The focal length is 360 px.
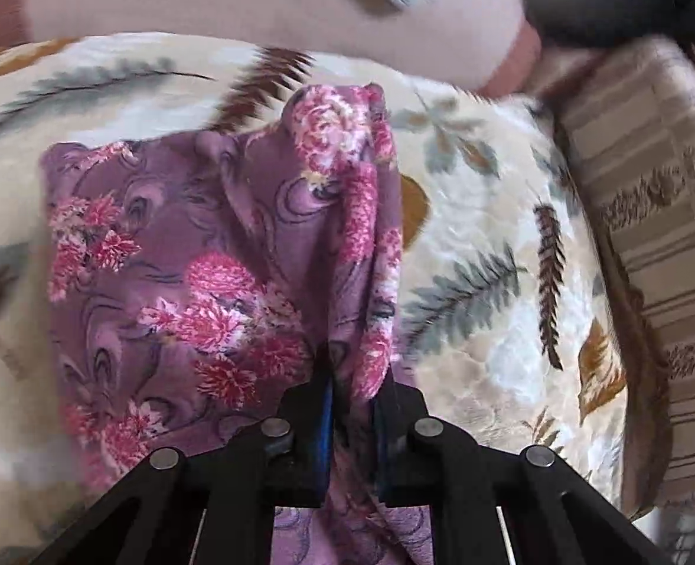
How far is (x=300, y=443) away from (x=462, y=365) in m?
0.249

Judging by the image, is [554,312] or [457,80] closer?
[554,312]

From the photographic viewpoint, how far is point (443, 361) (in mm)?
294

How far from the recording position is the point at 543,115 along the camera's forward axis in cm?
52.5

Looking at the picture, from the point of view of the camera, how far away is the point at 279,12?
0.996 ft

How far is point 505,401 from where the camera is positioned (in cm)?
28.9

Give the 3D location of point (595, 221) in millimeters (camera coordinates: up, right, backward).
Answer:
(97, 418, -506)

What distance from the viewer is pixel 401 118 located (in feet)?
1.189

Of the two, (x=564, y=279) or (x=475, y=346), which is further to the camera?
(x=564, y=279)

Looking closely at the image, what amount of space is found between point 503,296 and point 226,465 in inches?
12.69

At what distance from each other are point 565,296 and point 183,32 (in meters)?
0.531

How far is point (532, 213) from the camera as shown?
0.411 metres

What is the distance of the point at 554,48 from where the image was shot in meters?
0.429

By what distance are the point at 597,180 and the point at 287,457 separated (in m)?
0.635

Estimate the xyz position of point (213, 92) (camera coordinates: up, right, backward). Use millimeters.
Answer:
(164, -118, -272)

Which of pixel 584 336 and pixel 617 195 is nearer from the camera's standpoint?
pixel 584 336

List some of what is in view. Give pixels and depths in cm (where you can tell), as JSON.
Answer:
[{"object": "striped beige cushion", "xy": [692, 260]}, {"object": "cream leaf-print bedspread", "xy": [487, 242], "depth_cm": 35.2}]

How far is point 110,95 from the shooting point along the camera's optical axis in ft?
0.750
